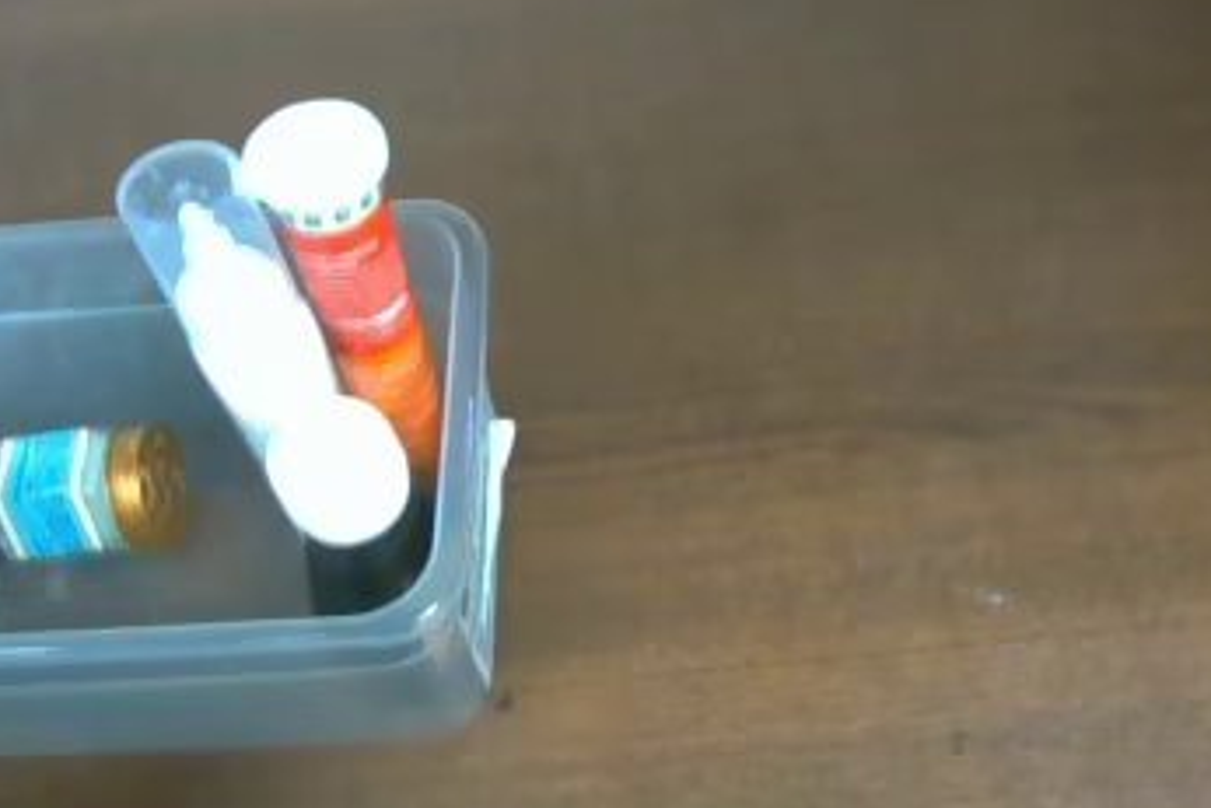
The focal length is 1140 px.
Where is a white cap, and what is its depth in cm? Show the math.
Location: (334, 459)
Edges: (306, 405), (371, 537)
Apparent span = sqrt((371 - 306)^2 + (537 - 405)^2) = 147 px
True span ≈ 3.5 cm
Distance = focal length * true span / apparent span = 1140 * 3.5 / 147 = 27.1 cm
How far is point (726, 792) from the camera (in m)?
0.329
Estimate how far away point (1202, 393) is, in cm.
38.3
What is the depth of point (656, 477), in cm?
38.4
